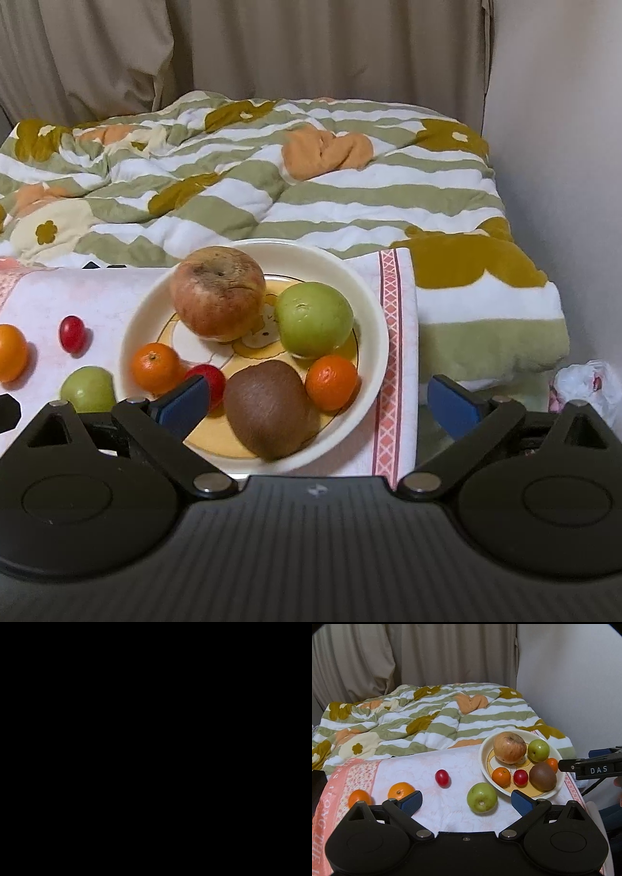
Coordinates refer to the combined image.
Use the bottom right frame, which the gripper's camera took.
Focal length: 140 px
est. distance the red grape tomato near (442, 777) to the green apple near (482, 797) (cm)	9.4
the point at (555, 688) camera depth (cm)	72.4
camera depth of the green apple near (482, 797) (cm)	22.9
